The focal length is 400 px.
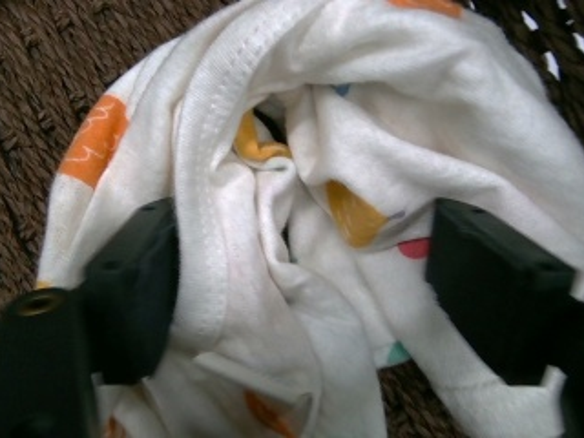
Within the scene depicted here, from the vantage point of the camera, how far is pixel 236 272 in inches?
3.43

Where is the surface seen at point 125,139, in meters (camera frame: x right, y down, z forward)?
(-0.039, -0.018, 0.090)

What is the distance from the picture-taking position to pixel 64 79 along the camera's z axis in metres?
0.121

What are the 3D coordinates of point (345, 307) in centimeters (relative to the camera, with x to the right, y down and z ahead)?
(1.3, 2.1, 9.6)

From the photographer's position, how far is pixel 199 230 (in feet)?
0.283

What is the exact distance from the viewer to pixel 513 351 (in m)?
0.070

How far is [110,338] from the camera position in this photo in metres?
0.065

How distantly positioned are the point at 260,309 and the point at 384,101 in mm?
55

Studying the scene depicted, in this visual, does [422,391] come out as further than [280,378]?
Yes

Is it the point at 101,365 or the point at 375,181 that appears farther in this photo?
the point at 375,181

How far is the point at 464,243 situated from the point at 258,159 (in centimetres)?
4.8

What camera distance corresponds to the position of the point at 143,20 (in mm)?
122

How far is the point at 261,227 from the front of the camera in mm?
92

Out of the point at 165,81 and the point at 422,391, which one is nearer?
the point at 165,81

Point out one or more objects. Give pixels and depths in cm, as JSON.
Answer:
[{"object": "cloth", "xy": [458, 119], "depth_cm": 8.6}]

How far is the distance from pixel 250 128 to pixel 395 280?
4.9 centimetres

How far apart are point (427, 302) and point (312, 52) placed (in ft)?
0.203

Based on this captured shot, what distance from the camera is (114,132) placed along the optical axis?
9.4 cm
